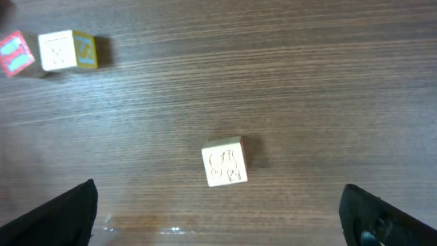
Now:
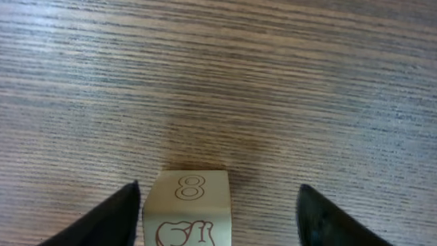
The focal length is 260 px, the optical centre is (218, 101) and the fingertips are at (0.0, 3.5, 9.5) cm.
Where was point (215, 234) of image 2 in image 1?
[235, 155]
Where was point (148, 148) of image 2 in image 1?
[199, 131]
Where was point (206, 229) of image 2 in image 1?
[231, 154]
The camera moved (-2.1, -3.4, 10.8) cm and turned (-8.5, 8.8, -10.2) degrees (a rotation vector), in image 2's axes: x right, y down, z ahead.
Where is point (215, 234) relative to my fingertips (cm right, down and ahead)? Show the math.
Same point in image 1: (235, 155)
Lens distortion: small
With the camera's turn undone = (235, 155) rotated by (8.5, -8.8, 10.2) degrees = (189, 115)
Disparity in y = 115 − 234 = -119 px
Pixels from centre = 115 − 101 = 14 px
Depth = (focal length × move down − pixels from centre × move ahead) ÷ disparity = (260 × (-3.4) − 14 × 10.8) ÷ (-119) = (-884 − 151.2) ÷ (-119) = -1035.2 ÷ (-119) = 8.7 cm
Right of the camera = (x − centre x) × depth ÷ focal length = (215 − 218) × 8.7 ÷ 260 = -0.1 cm
Down from the camera = (y − centre y) × depth ÷ focal length = (234 − 101) × 8.7 ÷ 260 = 4.5 cm
From the fingertips = (right, down, depth) − fingertips = (-0.1, 4.5, 8.7) − (0.0, 3.5, 9.5) = (-0.1, 1.0, -0.8) cm
Is that point where the fingertips would close? yes
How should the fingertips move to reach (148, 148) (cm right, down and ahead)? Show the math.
Same point in image 1: (199, 131)
Lens distortion: small
With the camera's turn undone = (199, 131) rotated by (8.5, -8.8, 10.2) degrees = (157, 85)
Disparity in y = 85 − 148 = -63 px
Pixels from centre = 85 − 101 = -16 px
Depth = (focal length × move down − pixels from centre × move ahead) ÷ disparity = (260 × (-3.4) − (-16) × 10.8) ÷ (-63) = (-884 − (-172.8)) ÷ (-63) = -711.2 ÷ (-63) = 11.3 cm
Right of the camera = (x − centre x) × depth ÷ focal length = (148 − 218) × 11.3 ÷ 260 = -3.0 cm
Down from the camera = (y − centre y) × depth ÷ focal length = (148 − 101) × 11.3 ÷ 260 = 2.0 cm
From the fingertips = (right, down, depth) − fingertips = (-3.0, 2.0, 11.3) − (0.0, 3.5, 9.5) = (-3.0, -1.5, 1.8) cm
Is that point where the fingertips would close? no
